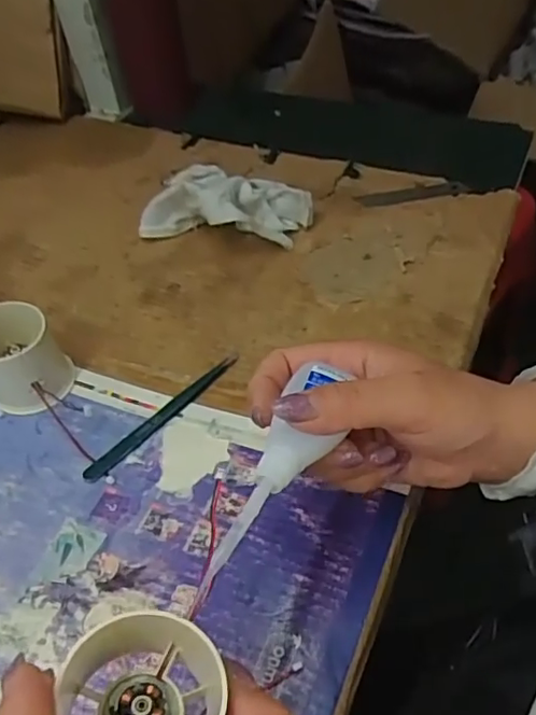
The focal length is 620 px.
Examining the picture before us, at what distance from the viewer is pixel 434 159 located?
665 mm

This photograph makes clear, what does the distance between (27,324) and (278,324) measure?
16.7 cm

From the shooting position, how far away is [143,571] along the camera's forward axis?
13.07 inches

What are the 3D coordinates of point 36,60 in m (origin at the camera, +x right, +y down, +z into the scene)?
(-0.222, -0.277, 0.660)

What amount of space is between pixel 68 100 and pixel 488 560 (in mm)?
607

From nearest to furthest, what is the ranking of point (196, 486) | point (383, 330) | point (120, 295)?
point (196, 486), point (383, 330), point (120, 295)

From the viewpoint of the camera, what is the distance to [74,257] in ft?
1.71

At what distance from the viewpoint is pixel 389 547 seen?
332mm

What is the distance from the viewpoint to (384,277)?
0.49 metres

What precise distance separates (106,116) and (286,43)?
0.50m

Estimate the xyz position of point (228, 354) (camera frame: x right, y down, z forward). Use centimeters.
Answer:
(-2.7, 0.2, 44.0)

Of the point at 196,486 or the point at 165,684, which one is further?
the point at 196,486

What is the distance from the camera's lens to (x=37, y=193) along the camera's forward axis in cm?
58.0

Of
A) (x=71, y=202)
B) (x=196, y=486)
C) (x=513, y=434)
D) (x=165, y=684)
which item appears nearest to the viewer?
(x=165, y=684)

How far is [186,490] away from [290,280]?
0.20m

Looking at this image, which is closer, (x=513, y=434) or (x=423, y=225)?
(x=513, y=434)

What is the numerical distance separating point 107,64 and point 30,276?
0.27 m

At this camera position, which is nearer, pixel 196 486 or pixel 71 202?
pixel 196 486

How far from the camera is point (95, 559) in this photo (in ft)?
1.11

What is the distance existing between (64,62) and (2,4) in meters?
0.06

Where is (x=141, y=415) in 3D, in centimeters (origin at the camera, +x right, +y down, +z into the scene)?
(-8.2, 4.1, 41.1)

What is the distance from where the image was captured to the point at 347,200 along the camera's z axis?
0.56 m

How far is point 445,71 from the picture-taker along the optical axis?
1251 mm
